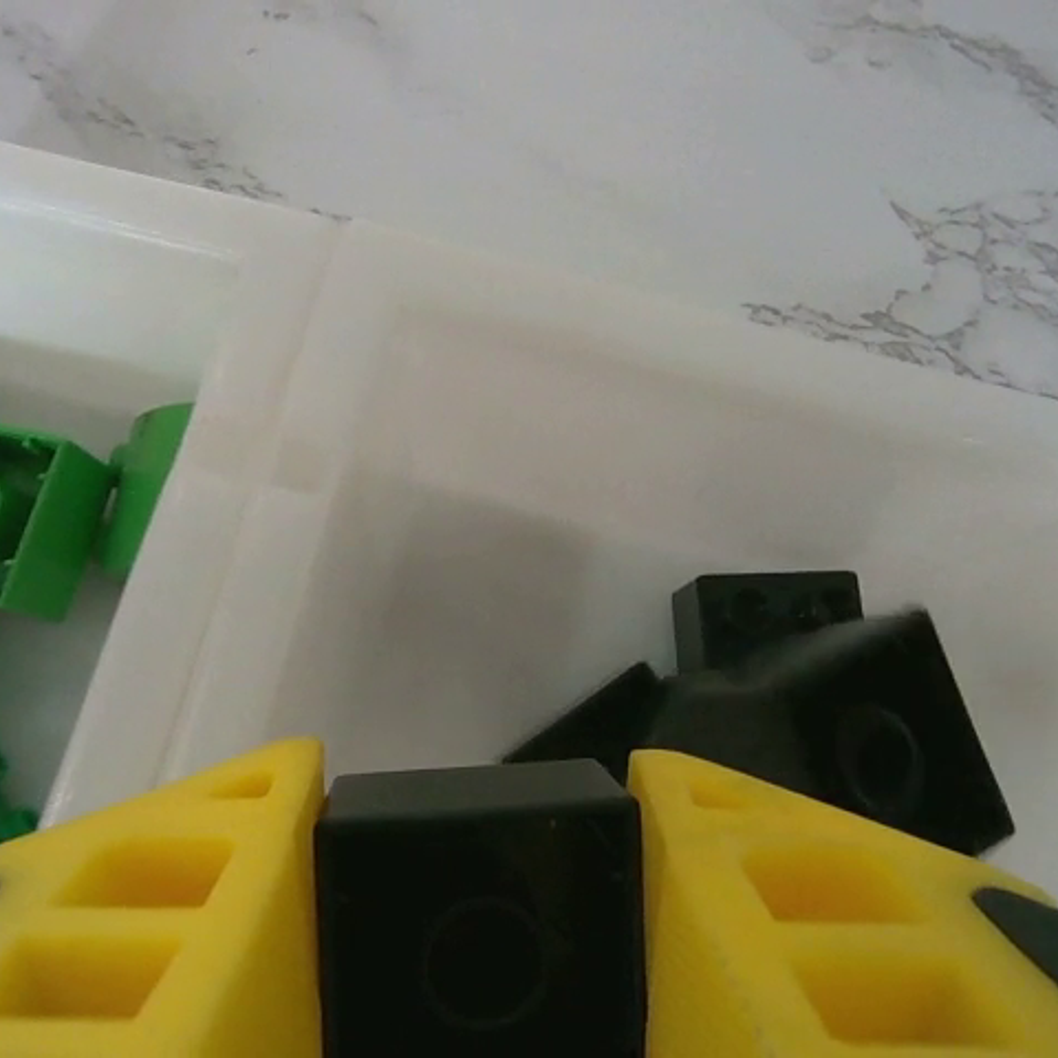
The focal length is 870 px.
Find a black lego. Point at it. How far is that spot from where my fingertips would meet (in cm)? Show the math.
Where the fingertips would meet: at (484, 794), depth ≈ 9.5 cm
Black lego: at (481, 918), depth ≈ 8.1 cm
Ahead = object depth - fingertip depth = 8.1 - 9.5 = -1.4 cm
Right of the fingertips ≈ 0.0 cm
Down from the fingertips ≈ 0.7 cm
Total distance = sqrt(ahead^2 + right^2 + down^2) = sqrt((-1.4)^2 + 0.0^2 + 0.7^2) = 1.6 cm
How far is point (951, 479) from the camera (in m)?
0.12
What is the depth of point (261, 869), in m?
0.07
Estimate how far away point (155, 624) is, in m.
0.10
